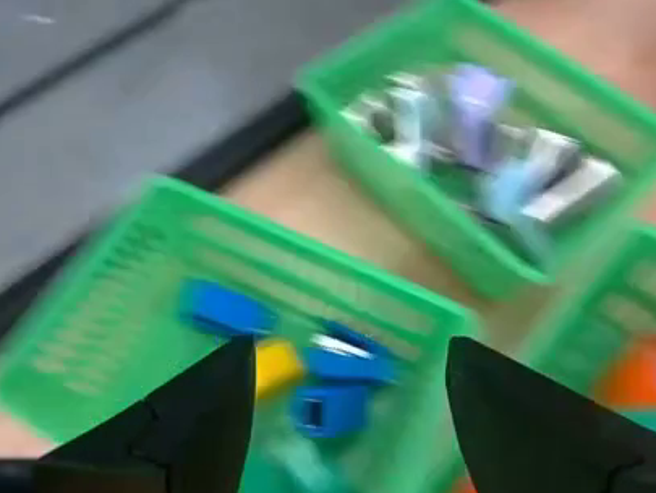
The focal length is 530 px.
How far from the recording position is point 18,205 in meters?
1.14

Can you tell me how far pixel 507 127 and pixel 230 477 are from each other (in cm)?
25.6

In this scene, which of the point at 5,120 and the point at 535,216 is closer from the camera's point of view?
the point at 535,216

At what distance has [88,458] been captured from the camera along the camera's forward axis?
5.8 centimetres

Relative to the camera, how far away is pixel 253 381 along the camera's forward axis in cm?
10.1

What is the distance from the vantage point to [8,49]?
137.5cm

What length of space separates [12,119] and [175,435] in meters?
1.46

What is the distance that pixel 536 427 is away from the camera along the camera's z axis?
70 millimetres

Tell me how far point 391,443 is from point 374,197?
0.421 feet

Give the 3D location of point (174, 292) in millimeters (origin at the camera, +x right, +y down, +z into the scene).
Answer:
(-72, 22, 240)

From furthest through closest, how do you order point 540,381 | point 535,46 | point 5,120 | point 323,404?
point 5,120, point 535,46, point 323,404, point 540,381

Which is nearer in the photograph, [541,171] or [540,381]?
[540,381]

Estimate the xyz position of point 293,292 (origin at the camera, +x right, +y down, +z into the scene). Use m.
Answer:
(-0.017, 0.022, 0.250)

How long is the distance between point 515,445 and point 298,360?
0.17 meters

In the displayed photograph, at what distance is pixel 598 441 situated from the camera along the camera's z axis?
0.204 feet

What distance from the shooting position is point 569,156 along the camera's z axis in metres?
0.27

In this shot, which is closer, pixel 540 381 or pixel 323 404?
pixel 540 381

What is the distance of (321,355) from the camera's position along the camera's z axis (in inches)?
9.21

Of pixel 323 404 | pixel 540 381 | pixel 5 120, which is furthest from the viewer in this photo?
pixel 5 120

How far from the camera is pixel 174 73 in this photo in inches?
52.89

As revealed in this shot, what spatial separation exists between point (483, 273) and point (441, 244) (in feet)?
0.08

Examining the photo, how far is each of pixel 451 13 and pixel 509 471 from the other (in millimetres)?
279

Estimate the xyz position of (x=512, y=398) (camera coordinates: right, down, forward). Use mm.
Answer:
(27, 22, 76)
